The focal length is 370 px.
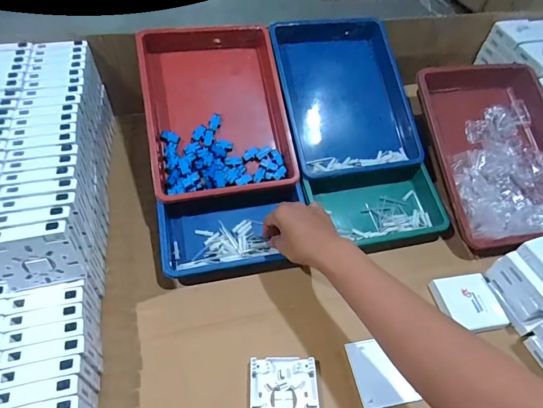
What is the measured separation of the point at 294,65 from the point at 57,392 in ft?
2.094

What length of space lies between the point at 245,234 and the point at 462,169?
413 millimetres

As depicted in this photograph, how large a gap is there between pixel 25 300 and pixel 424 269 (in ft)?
2.010

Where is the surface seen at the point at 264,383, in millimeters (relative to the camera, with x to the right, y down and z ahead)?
(-9, 234, 488)

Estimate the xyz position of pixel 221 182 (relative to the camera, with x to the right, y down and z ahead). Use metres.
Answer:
(-0.083, -0.036, 0.618)

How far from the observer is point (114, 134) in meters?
0.753

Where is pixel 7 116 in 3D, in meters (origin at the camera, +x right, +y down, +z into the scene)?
(-0.371, -0.123, 0.526)

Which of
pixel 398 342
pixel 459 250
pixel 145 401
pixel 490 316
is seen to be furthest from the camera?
pixel 459 250

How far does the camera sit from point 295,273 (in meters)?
0.592

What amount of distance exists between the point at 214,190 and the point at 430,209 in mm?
386

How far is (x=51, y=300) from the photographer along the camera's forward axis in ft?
1.504

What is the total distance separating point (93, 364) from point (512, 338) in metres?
0.584

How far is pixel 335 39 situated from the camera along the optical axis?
2.381 feet

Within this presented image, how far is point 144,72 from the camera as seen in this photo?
0.635 metres

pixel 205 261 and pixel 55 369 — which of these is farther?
pixel 205 261

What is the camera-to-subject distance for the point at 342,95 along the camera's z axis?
733 mm

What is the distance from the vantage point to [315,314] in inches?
22.01

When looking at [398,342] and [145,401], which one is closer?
[398,342]

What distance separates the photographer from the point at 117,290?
559 mm

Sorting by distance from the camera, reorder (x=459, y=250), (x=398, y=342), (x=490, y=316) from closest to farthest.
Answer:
(x=398, y=342), (x=490, y=316), (x=459, y=250)

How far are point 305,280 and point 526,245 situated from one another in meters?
0.324

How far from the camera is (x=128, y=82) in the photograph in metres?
0.735

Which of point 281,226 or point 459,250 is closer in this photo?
point 281,226
